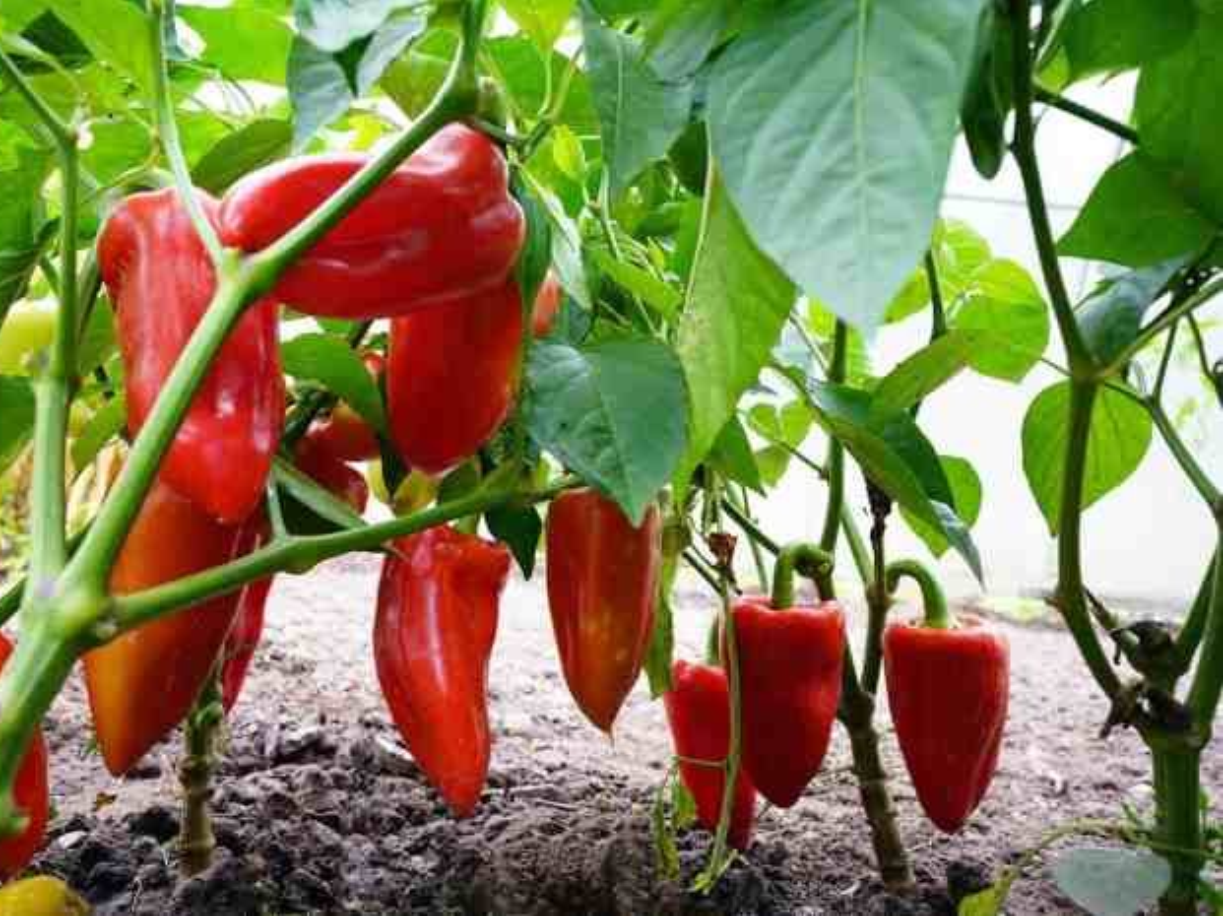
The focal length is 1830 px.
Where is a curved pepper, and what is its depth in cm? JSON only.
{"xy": [162, 331], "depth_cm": 67.7}
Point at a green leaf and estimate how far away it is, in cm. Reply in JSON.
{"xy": [727, 320], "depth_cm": 64.4}
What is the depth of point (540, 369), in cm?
70.4
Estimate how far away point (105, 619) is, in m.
0.56
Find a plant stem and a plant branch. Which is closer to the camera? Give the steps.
Plant stem: pixel (199, 775), depth ≈ 94.0 cm
Plant branch: pixel (1088, 115), depth ≈ 75.7 cm
Comparison: 75.7 < 94.0
Answer: plant branch
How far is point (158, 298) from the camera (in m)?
0.68
